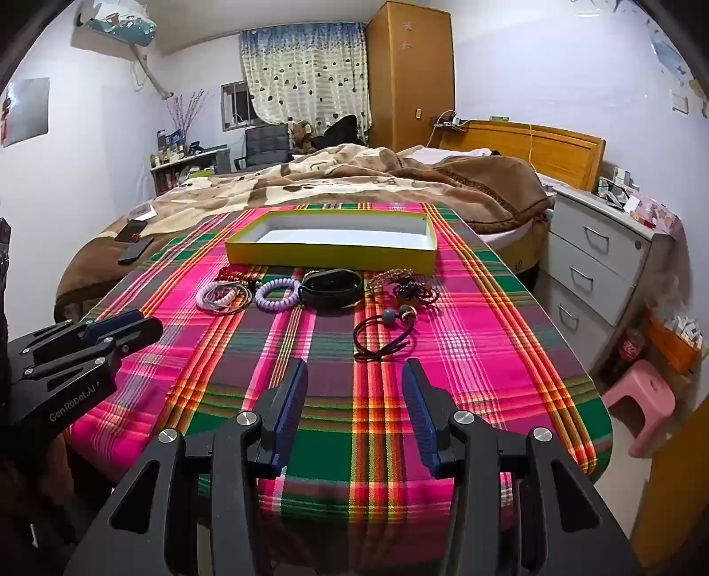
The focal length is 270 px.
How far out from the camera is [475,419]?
0.075 metres

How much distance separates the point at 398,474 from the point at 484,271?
0.277m

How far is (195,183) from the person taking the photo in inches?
52.16

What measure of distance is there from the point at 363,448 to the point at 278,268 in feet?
0.841

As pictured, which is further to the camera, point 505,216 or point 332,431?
point 505,216

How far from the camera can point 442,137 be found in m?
1.912

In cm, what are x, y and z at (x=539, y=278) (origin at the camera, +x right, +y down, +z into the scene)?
(68.9, -6.9, 83.8)

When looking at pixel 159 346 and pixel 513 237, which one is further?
pixel 513 237

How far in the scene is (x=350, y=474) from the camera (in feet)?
0.432

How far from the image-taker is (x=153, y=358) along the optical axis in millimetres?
204

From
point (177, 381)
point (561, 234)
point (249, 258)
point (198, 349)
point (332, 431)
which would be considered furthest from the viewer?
point (561, 234)

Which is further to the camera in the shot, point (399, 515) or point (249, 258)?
point (249, 258)

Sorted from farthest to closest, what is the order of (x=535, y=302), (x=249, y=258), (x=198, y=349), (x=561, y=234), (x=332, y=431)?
(x=561, y=234), (x=249, y=258), (x=535, y=302), (x=198, y=349), (x=332, y=431)

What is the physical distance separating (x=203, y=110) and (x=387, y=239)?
294.5 centimetres

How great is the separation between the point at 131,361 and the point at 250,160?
2695 millimetres

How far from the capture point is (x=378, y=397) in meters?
0.179

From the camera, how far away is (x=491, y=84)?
126.4cm

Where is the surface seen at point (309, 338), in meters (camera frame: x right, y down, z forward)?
(-0.037, 0.036, 0.232)

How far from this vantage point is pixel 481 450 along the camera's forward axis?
61mm

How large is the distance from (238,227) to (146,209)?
69.6 centimetres

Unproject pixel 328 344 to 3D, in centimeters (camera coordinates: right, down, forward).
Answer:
(-2.0, 3.9, 22.5)

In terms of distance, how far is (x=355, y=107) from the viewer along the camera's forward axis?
232.5 cm

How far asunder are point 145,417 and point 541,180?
1.266 meters
